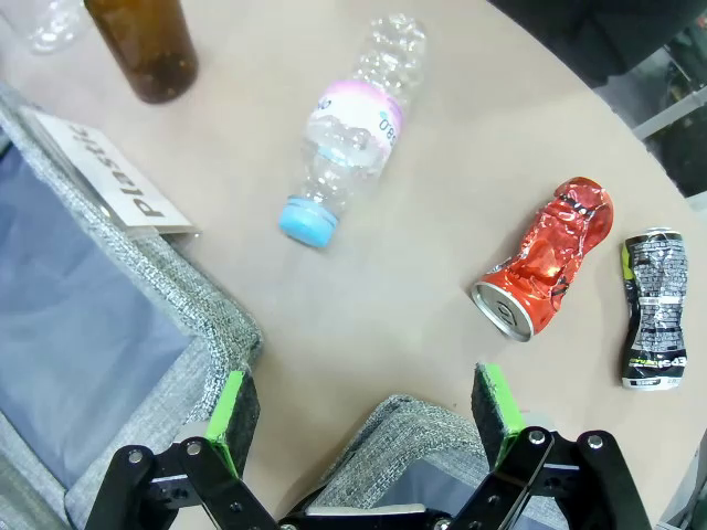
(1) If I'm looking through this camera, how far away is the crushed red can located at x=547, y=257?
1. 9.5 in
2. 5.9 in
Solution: 1
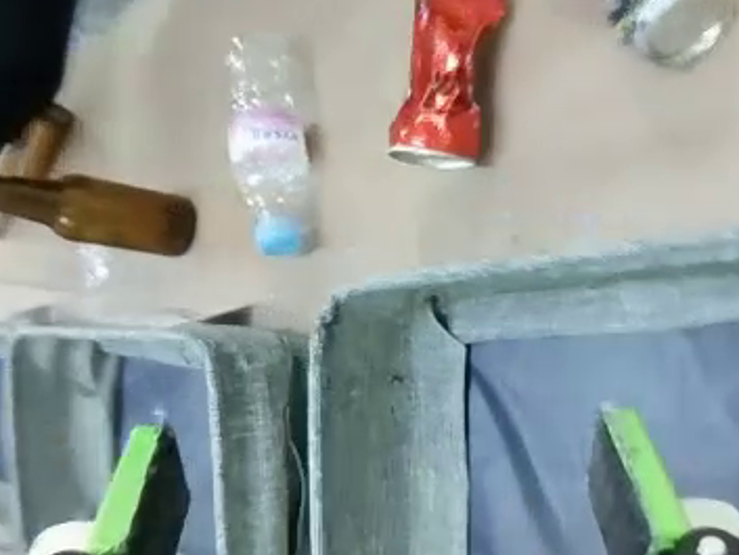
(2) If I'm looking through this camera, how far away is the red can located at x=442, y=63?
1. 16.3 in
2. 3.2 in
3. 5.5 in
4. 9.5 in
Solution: 1
